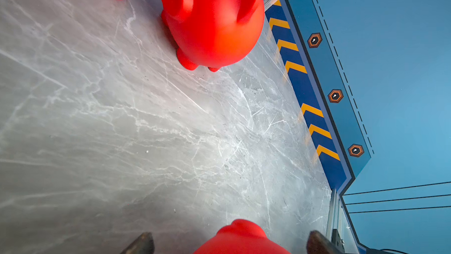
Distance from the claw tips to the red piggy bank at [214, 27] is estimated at 16 centimetres.
